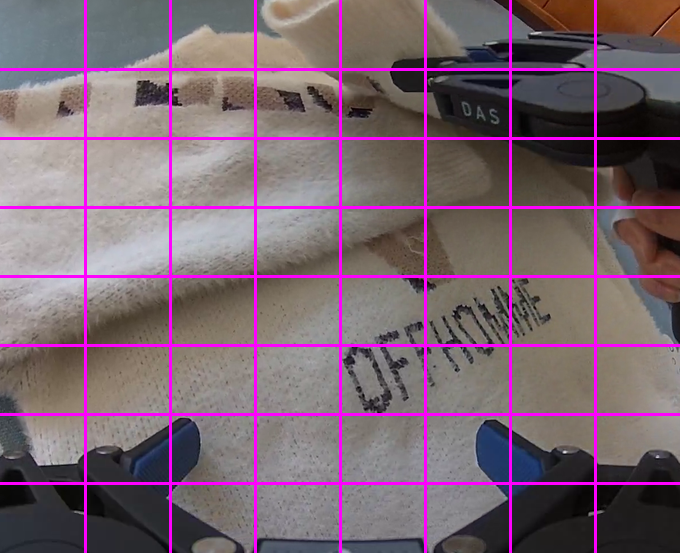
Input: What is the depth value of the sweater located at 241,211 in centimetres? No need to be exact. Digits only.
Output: 21
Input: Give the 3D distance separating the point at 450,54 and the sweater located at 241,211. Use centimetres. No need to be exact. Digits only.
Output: 13
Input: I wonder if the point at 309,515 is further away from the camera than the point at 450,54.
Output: no
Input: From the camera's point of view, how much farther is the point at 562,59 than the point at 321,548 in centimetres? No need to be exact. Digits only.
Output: 11
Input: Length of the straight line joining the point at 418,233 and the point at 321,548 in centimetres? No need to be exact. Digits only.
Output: 22
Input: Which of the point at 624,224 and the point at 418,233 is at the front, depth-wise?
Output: point at 624,224
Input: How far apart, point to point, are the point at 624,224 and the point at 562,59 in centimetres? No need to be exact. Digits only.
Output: 8
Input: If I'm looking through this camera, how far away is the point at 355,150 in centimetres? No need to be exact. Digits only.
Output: 27
